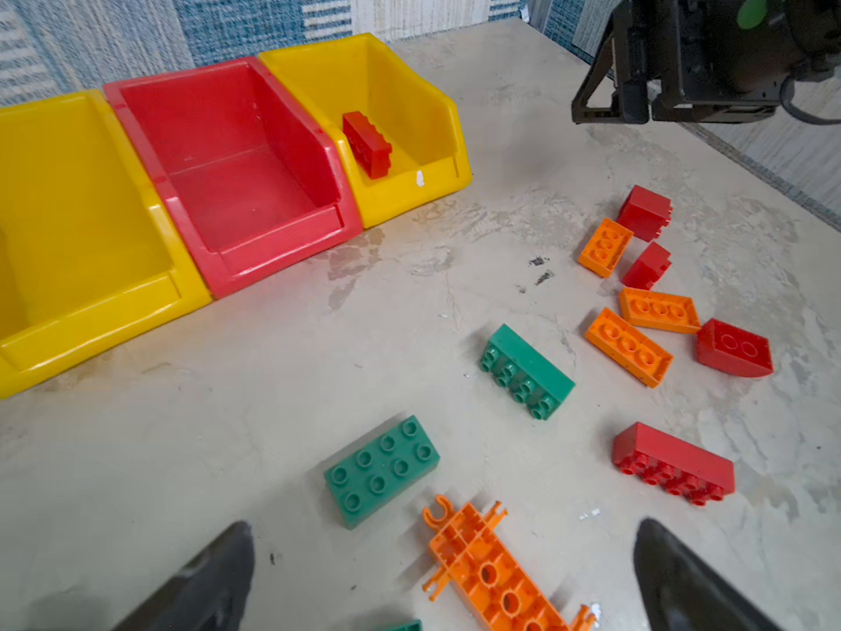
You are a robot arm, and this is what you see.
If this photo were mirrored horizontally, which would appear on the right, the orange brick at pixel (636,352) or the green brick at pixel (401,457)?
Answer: the green brick
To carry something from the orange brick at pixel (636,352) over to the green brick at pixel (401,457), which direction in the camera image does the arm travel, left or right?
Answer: left
